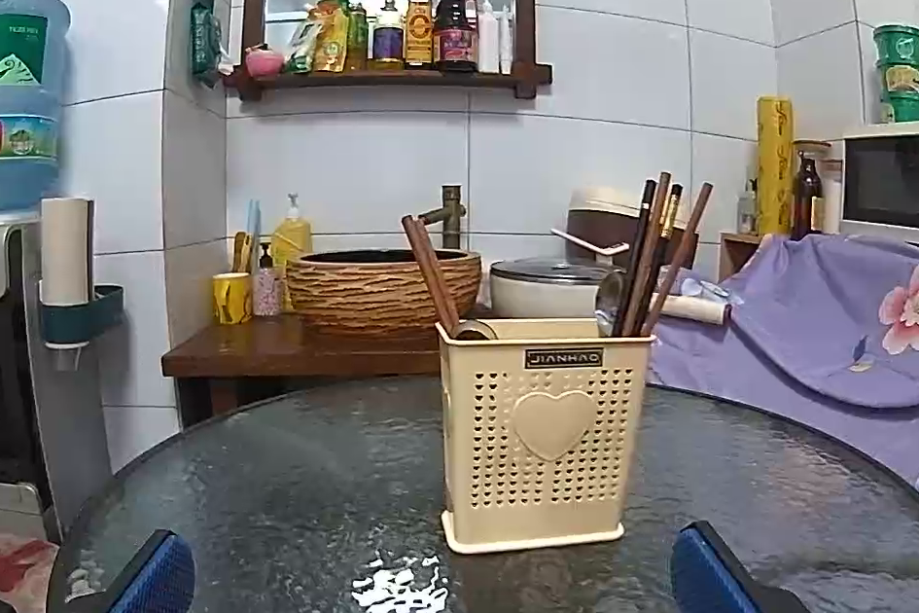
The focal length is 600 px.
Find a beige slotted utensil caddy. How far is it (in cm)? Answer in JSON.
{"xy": [545, 400], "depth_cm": 38.5}
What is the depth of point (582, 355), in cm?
38.0
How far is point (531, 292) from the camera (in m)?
1.035
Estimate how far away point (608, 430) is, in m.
0.399
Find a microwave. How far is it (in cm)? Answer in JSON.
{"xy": [912, 180], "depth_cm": 84.1}
